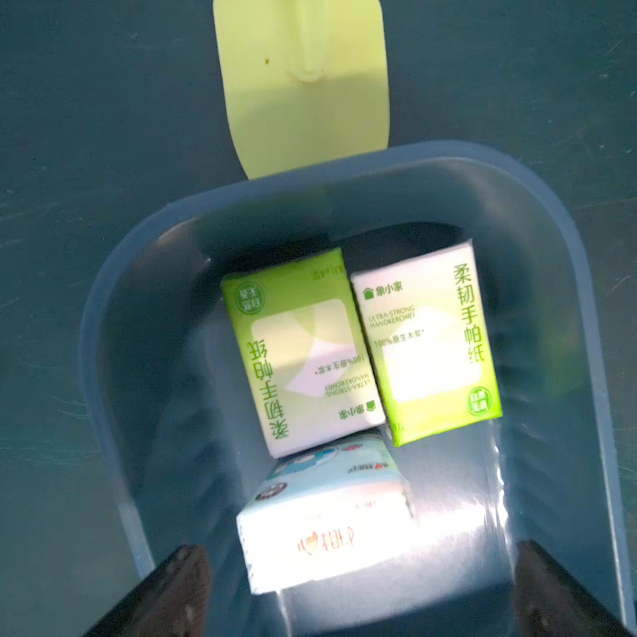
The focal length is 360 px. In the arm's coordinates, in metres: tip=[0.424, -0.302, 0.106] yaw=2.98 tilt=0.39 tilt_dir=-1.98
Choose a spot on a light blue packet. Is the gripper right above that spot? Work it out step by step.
Light blue packet: at (327, 528)
Spot straight below the gripper: (356, 504)
Offset right in the picture ≈ -0.010 m
Offset up in the picture ≈ -0.007 m
Picture right, in the arm's axes = (cos(yaw), sin(yaw)) = (cos(2.98), sin(2.98)) = (-0.987, 0.161)
Picture up, in the arm's axes = (-sin(yaw), cos(yaw)) = (-0.161, -0.987)
Move = offset right × picture right + offset up × picture up = -0.010 × (-0.987, 0.161) + (-0.007) × (-0.161, -0.987) = (0.011, 0.005) m
Target = tip + move = (0.424, -0.302) + (0.011, 0.005) = (0.435, -0.297) m
Length of the move = √(0.011² + 0.005²) = 0.012 m
Lined up (within 0.02 m)? 0.012 < 0.02, so yes
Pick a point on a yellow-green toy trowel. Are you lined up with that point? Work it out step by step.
Yellow-green toy trowel: at (305, 83)
Spot straight below the gripper: (356, 504)
Offset right in the picture ≈ -0.017 m
Offset up in the picture ≈ 0.147 m
Picture right, in the arm's axes = (cos(yaw), sin(yaw)) = (cos(2.98), sin(2.98)) = (-0.987, 0.161)
Picture up, in the arm's axes = (-sin(yaw), cos(yaw)) = (-0.161, -0.987)
Move = offset right × picture right + offset up × picture up = -0.017 × (-0.987, 0.161) + 0.147 × (-0.161, -0.987) = (-0.007, -0.148) m
Target = tip + move = (0.424, -0.302) + (-0.007, -0.148) = (0.417, -0.450) m
Length of the move = √((-0.007)² + (-0.148)²) = 0.148 m
Lined up (within 0.02 m)? 0.148 ≥ 0.02, so no
